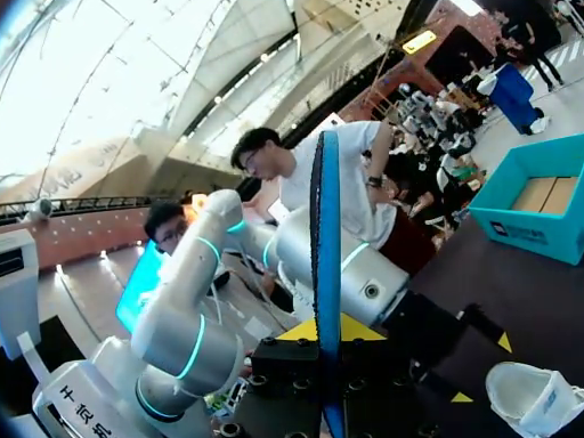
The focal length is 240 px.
Report the depth difference of the surface at [235, 99] with respect to the surface at [493, 205].
From the viewpoint, the surface at [235, 99] is farther than the surface at [493, 205] by approximately 16.4ft.

Report the depth difference of the surface at [404, 39] with respect to the surface at [499, 118].
From the viewpoint, the surface at [404, 39] is farther than the surface at [499, 118] by approximately 5.1ft.

Report the depth difference of the surface at [234, 127] with respect to the surface at [434, 116].
From the viewpoint, the surface at [234, 127] is farther than the surface at [434, 116] by approximately 8.9ft.

Estimate the distance from the camera to the surface at [484, 358].
Measured from the camera, the surface at [484, 358] is 1.0ft away.

